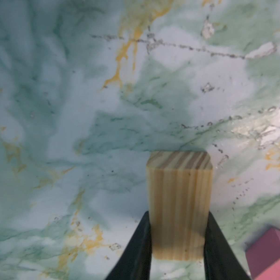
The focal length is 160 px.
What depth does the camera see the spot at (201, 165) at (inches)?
It's roughly 2.6 inches from the lens.
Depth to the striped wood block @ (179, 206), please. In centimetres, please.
Approximately 7.3 centimetres.
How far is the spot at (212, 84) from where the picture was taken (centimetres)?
It's 6.0 centimetres away.
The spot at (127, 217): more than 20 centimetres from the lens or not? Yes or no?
No
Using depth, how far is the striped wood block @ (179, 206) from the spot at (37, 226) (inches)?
Close to 4.3 inches.
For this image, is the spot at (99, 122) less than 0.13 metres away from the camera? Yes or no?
Yes
